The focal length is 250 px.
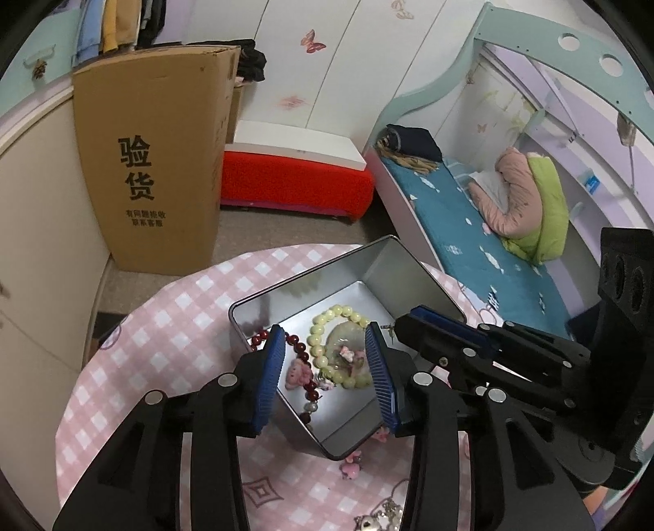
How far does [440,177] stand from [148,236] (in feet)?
4.933

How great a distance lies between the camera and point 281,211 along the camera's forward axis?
133.1cm

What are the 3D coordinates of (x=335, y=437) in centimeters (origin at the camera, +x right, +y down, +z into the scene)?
(0.8, 10.7, 13.8)

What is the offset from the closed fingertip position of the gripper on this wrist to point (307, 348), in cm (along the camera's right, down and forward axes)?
(-1.1, 2.5, 5.9)

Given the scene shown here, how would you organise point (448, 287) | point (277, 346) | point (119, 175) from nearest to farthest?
point (277, 346) < point (448, 287) < point (119, 175)

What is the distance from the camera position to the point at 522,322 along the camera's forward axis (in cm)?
79.1

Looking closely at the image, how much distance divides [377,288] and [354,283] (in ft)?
0.074

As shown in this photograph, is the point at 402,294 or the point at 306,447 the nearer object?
the point at 306,447

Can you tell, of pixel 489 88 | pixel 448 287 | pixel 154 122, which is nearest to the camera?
pixel 448 287

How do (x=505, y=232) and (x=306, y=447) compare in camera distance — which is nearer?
(x=306, y=447)

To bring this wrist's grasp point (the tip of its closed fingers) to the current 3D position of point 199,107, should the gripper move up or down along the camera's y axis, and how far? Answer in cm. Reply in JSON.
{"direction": "up", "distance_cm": 42.7}

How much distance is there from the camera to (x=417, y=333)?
0.432 feet

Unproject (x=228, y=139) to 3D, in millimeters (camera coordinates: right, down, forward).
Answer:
(-398, -561, 907)

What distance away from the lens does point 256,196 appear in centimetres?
113.7

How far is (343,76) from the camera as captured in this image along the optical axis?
100.9 centimetres

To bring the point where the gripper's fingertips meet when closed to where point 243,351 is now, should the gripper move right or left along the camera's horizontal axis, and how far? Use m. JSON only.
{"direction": "left", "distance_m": 0.041}

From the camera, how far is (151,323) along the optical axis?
0.160 metres

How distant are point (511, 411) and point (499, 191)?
5.072 ft

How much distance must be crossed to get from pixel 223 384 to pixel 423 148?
1404mm

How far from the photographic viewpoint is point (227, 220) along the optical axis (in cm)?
117.7

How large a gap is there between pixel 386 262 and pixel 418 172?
1.232m

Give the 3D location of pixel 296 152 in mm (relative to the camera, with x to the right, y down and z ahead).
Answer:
(-121, -536, 1037)

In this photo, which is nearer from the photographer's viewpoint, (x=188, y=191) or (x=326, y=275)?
(x=326, y=275)

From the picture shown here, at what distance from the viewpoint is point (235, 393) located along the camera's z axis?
0.236ft

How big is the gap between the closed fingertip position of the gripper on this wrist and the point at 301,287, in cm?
4.2

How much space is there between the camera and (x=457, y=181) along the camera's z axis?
1.395m

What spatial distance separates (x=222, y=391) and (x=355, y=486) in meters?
0.145
